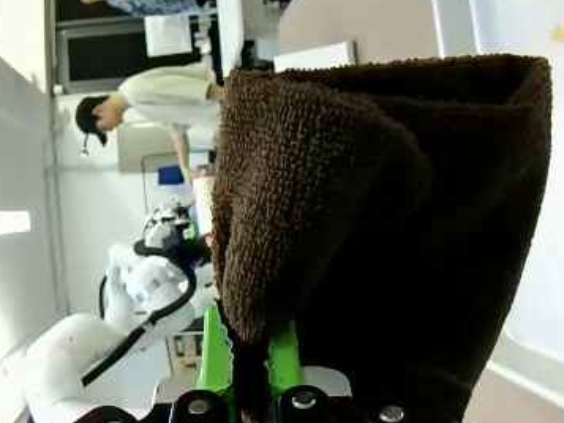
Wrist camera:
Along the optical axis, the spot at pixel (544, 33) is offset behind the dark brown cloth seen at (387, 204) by 8.5 in.
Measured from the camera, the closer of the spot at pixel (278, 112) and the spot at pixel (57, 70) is the spot at pixel (278, 112).
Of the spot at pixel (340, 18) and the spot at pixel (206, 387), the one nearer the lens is the spot at pixel (206, 387).
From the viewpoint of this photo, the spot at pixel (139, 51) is 218.7 in away.
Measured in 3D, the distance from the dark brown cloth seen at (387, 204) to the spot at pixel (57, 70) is 232.6 in.
